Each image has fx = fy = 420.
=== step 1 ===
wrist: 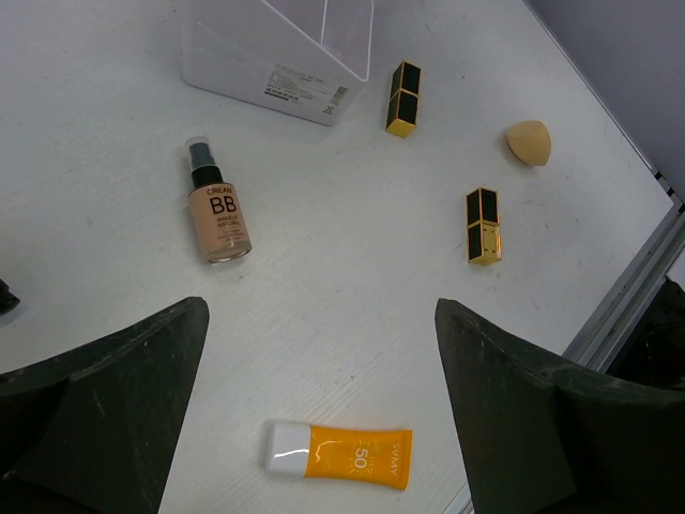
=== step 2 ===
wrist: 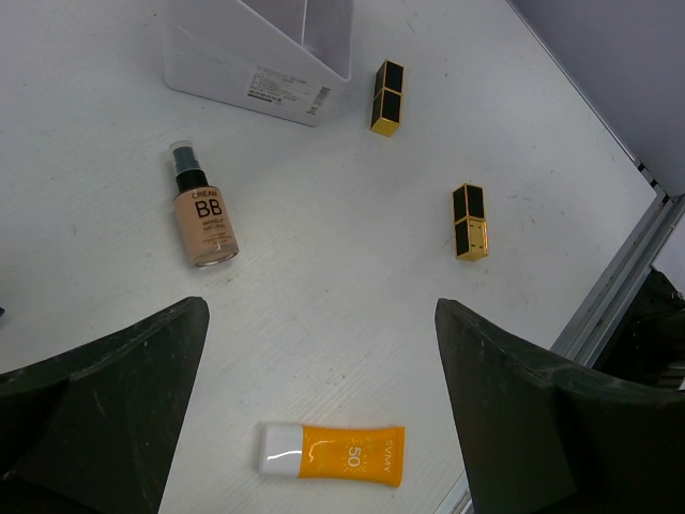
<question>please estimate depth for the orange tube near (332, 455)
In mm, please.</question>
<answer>Depth: 305 mm.</answer>
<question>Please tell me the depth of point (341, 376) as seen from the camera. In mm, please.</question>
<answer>344 mm from the camera.</answer>
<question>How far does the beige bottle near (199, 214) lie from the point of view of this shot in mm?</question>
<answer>The camera is 302 mm from the beige bottle near (199, 214).</answer>
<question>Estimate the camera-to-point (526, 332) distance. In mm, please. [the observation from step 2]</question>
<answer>428 mm.</answer>
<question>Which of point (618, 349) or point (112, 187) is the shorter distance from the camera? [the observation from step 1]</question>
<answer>Point (112, 187).</answer>
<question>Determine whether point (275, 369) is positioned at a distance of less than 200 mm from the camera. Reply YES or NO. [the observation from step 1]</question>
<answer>NO</answer>
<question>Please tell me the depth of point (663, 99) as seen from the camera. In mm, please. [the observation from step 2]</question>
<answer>Estimated at 568 mm.</answer>
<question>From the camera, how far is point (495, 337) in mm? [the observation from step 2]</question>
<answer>Estimated at 103 mm.</answer>
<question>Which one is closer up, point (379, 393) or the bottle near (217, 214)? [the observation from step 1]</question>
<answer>The bottle near (217, 214) is closer to the camera.</answer>
